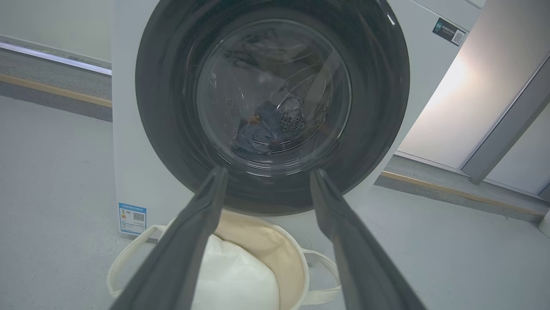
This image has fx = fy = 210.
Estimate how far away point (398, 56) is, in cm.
34.8
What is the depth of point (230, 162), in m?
0.479
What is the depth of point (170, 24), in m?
0.330
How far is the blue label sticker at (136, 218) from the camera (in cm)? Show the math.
Actual span: about 7.5 cm
Opposite edges: (119, 218), (146, 218)
Span in the image = 146 - 119 = 27 px
Depth = focal length * actual span / span in the image = 210 * 7.5 / 27 = 58.3 cm
